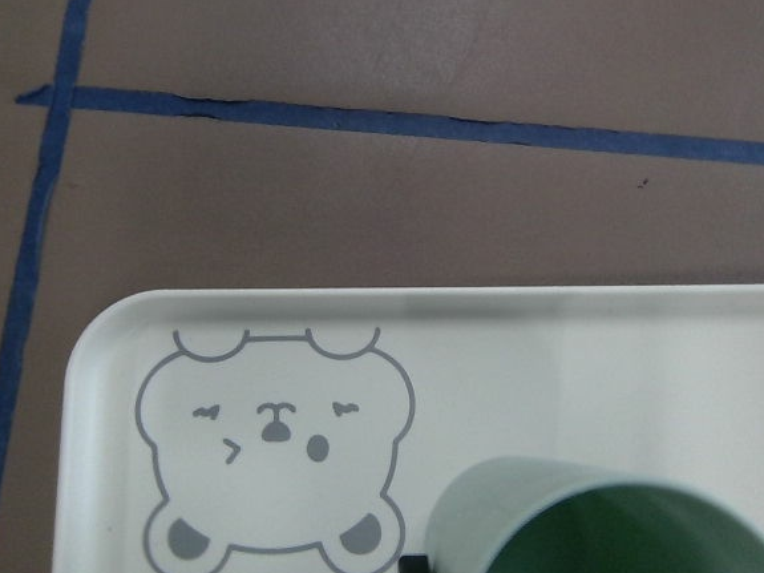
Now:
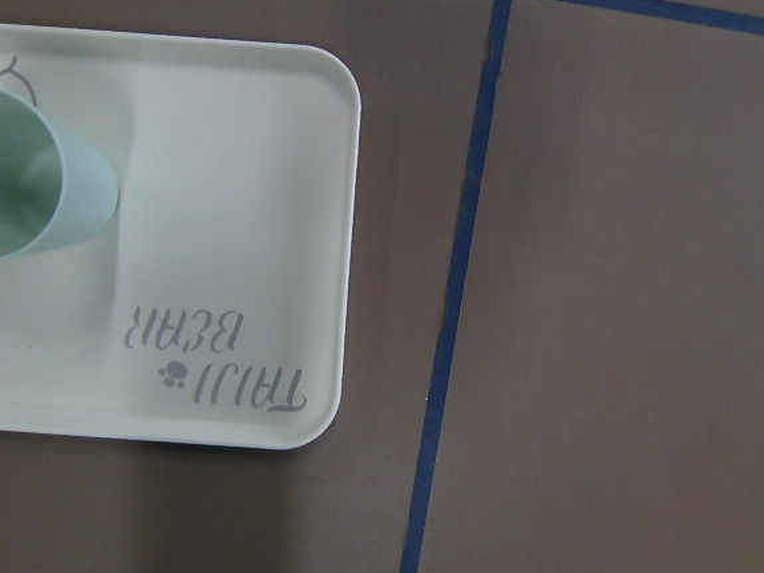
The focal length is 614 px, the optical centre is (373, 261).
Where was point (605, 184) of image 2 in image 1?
out of view
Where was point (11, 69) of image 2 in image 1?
[372, 348]
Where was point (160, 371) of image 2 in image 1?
out of view
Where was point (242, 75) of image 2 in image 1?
[702, 327]
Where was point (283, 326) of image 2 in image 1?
out of view
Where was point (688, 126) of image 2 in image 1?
out of view
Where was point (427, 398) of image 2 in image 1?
out of view
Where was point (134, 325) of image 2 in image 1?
out of view
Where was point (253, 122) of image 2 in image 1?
[728, 395]
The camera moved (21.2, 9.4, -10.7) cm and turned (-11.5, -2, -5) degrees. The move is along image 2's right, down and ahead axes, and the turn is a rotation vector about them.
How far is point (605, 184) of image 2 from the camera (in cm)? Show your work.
Match in image 1: out of view, so can't triangulate
Depth: about 35.2 cm
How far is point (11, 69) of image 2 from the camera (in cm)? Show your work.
Match in image 1: (372, 348)
Lens distortion: small
Without the rotation = (372, 348) rotated by (11.5, 2, 5) degrees = (391, 225)
Shift in x = 391 - 11 = 380 px
Pixels from centre = 391 - 373 = 18 px
Depth = (focal length * move right - pixels from centre * move ahead) / shift = (614 * 21.2 - 18 * (-10.7)) / 380 = (13016.8 - (-192.6)) / 380 = 13209.4 / 380 = 34.8 cm
